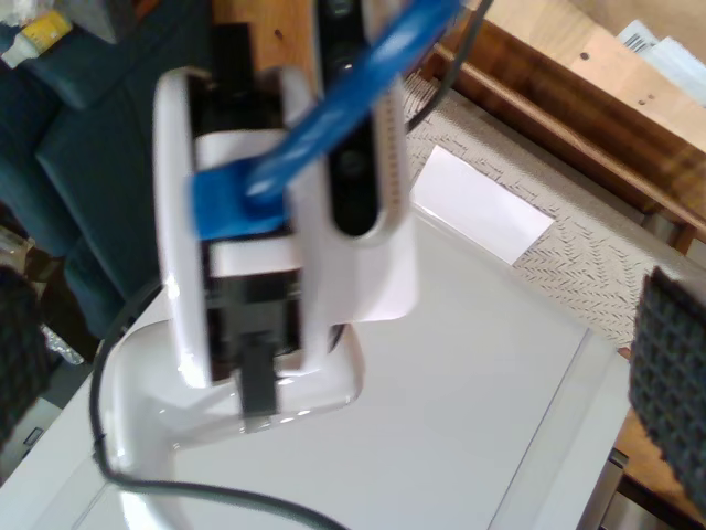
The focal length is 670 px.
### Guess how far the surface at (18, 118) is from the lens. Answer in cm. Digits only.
169.4

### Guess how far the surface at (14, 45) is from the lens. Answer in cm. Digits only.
163.1

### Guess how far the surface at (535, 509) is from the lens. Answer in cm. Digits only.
146.0

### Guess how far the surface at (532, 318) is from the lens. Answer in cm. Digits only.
160.3

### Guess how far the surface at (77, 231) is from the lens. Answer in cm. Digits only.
211.8

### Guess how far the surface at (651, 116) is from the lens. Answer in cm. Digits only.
56.6

